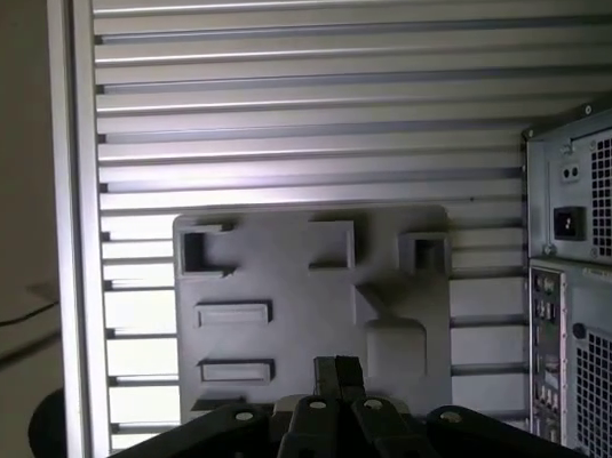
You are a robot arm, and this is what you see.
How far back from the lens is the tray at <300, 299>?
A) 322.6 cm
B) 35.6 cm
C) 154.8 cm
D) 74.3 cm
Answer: B
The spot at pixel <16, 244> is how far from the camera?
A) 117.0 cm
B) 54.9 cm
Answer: A
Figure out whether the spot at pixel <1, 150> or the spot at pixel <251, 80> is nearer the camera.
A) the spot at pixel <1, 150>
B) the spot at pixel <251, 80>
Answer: B
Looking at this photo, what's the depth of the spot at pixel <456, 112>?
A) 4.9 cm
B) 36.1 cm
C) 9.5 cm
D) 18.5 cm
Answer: B
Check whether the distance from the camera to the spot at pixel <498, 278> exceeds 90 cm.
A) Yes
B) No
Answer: B
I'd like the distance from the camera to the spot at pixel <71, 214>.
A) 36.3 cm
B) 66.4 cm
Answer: A
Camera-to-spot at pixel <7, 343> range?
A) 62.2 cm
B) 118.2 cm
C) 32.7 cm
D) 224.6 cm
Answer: B
